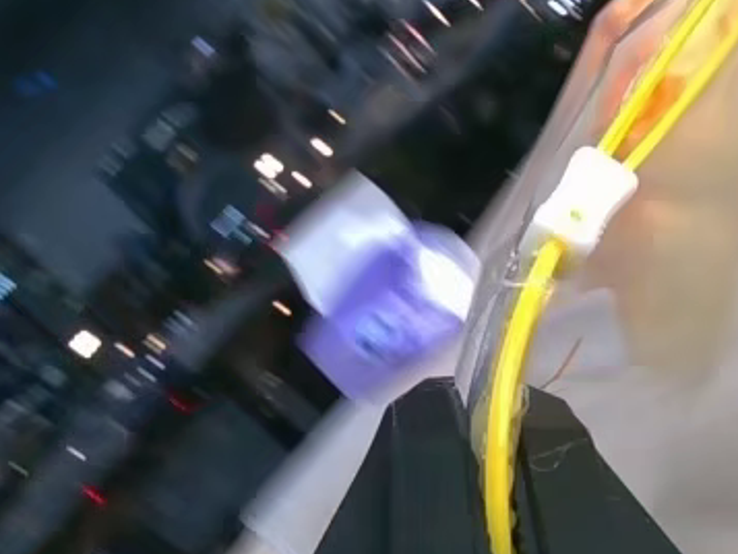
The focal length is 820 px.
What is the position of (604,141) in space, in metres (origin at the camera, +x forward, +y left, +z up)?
(0.083, -0.024, 0.013)

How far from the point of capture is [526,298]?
7.6 centimetres

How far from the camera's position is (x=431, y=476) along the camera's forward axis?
72 millimetres

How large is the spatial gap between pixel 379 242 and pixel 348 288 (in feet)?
0.12

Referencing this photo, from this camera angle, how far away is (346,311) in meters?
0.54

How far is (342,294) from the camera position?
54.1cm

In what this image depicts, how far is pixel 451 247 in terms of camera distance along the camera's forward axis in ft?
1.76

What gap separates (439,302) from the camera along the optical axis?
1.681 ft

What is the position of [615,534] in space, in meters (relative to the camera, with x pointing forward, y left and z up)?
(0.066, -0.020, -0.021)

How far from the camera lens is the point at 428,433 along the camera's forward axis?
77mm

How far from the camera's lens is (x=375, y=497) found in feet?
0.24

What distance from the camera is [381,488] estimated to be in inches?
2.88

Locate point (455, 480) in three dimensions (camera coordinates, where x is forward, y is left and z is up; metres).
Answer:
(0.071, -0.008, -0.018)
